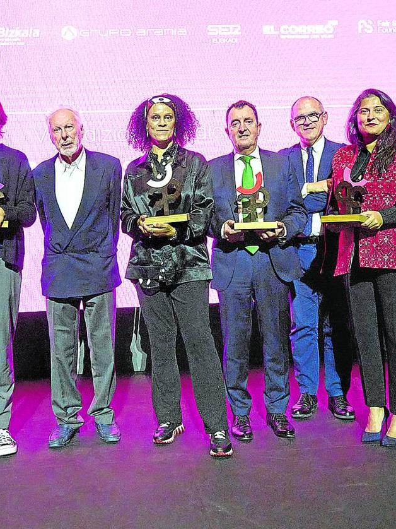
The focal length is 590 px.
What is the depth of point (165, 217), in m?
2.912
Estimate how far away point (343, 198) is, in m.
2.838
